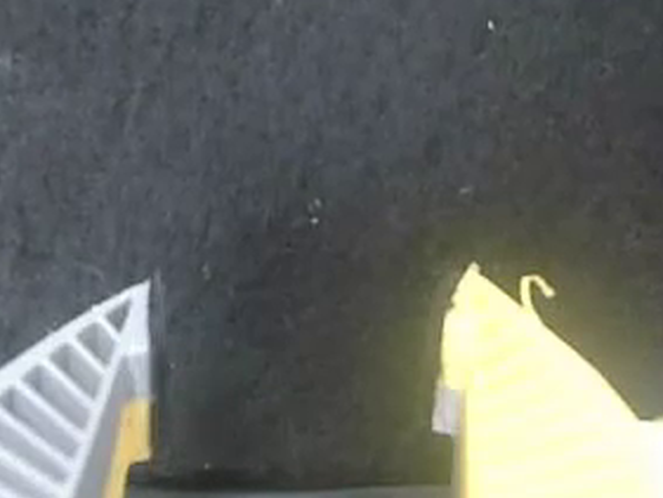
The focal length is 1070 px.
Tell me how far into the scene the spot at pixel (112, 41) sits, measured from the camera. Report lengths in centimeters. About 13.7 centimeters.
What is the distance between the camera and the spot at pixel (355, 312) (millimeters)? About 147 millimeters.
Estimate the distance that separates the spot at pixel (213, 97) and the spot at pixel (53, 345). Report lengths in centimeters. About 4.2 centimeters.
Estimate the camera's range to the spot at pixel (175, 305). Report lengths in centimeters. About 14.3 centimeters.
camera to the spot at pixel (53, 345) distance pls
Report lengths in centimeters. About 11.5 centimeters.
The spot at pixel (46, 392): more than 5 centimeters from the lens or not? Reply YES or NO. YES.
